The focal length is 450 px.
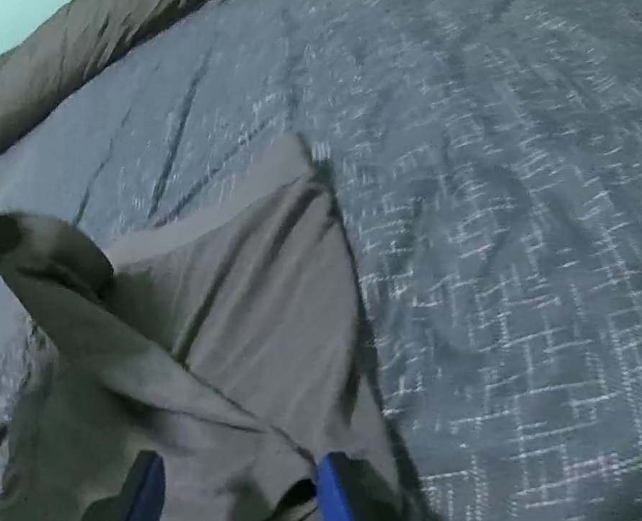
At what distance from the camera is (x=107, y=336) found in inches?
6.91

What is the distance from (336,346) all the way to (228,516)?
6.7 centimetres

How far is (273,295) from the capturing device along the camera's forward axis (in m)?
0.18

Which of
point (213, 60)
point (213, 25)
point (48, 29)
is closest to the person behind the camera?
point (213, 60)

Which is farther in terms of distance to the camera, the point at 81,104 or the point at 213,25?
the point at 81,104

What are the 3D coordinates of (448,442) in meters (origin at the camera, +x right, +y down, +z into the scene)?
(0.037, 0.049, 0.115)

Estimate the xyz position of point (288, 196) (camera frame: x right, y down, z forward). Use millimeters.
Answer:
(-14, -30, 207)

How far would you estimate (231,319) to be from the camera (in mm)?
178

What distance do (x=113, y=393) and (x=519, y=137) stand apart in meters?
0.21

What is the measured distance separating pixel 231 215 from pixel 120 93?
43.5 cm

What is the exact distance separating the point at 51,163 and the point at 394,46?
459mm

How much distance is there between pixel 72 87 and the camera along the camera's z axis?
74.3 cm

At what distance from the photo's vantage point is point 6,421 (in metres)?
0.21

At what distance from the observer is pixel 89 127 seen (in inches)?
20.07

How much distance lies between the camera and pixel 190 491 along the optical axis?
0.438ft

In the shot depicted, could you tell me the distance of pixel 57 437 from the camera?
7.01 inches

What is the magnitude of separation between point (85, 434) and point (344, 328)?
12.9 cm

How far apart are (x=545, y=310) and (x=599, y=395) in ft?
0.10

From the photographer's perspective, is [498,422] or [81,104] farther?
[81,104]

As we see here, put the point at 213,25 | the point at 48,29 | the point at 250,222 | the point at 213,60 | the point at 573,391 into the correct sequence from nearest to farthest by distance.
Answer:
the point at 573,391
the point at 250,222
the point at 213,60
the point at 213,25
the point at 48,29

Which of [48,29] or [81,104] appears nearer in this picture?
[81,104]

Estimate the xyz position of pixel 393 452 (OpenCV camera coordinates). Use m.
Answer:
(0.022, 0.054, 0.118)

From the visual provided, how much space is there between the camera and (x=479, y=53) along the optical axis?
0.734 ft
